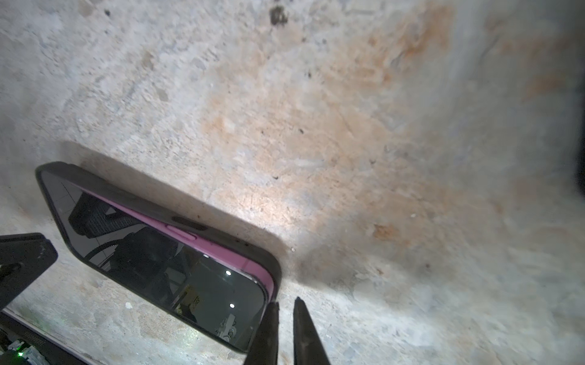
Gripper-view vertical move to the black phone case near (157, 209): Up
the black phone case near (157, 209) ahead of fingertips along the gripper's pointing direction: 0.034 m
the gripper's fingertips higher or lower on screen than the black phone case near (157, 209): Lower
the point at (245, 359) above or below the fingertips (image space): Below
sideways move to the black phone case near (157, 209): Left by 0.065 m
